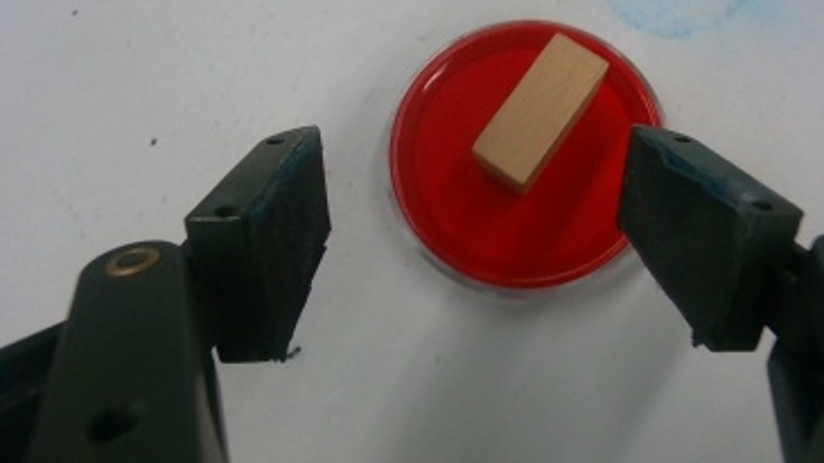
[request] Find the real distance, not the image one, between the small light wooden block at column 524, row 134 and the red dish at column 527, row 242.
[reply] About 3.4 centimetres apart.
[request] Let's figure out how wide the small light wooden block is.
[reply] About 1.6 centimetres.
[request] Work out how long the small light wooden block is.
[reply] It comes to about 3.6 centimetres.
